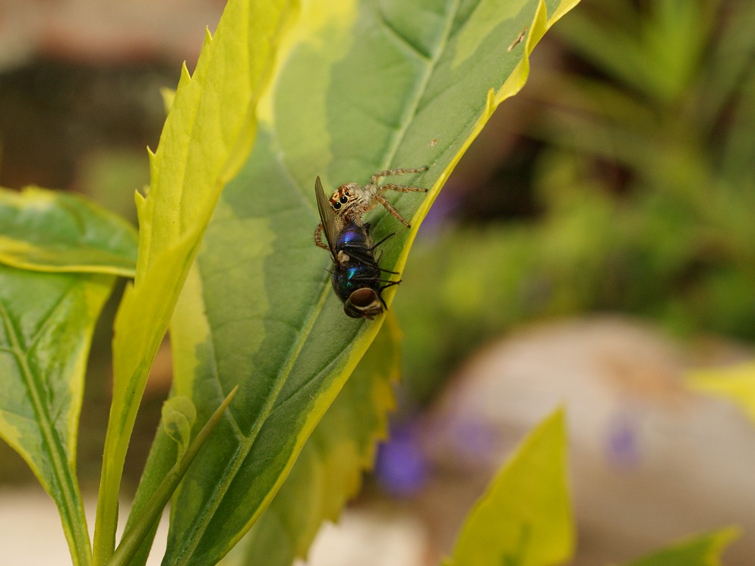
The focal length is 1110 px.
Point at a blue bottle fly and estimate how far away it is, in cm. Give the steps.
Location: (352, 262)
Edge pixels: (320, 178), (374, 316)
Apparent size = sqrt((374 - 320)^2 + (316 - 178)^2) = 148 px
True size ≈ 1.3 cm
Distance = focal length * true size / apparent size = 1110 * 1.3 / 148 = 9.8 cm
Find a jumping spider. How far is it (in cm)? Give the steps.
Location: (366, 200)
Edge pixels: (315, 228), (428, 167)
Apparent size = sqrt((428 - 315)^2 + (228 - 167)^2) = 128 px
True size ≈ 1.1 cm
Distance = focal length * true size / apparent size = 1110 * 1.1 / 128 = 9.5 cm
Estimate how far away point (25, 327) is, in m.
0.082
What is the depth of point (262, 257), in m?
0.081
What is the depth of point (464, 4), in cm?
8.1
